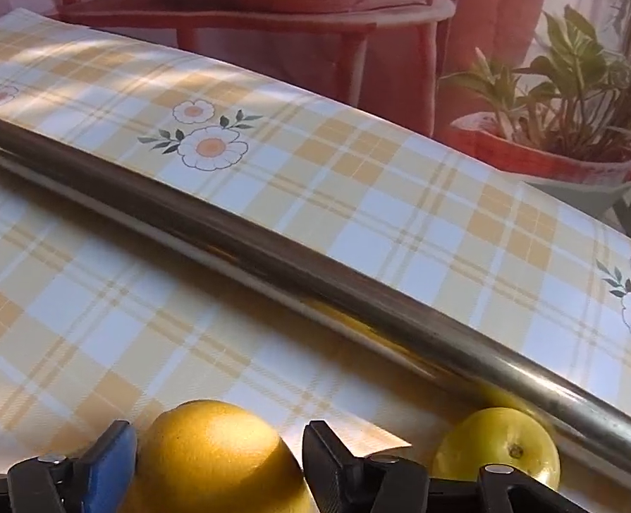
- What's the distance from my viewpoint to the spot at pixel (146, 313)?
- 227mm
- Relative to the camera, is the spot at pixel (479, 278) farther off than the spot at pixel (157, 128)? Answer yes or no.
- No
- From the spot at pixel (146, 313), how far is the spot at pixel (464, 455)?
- 147mm
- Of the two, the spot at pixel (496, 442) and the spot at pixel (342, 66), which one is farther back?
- The spot at pixel (342, 66)
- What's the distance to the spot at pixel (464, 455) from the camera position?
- 167mm
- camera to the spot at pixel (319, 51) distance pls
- 557mm
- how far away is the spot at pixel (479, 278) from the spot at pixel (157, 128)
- 205mm
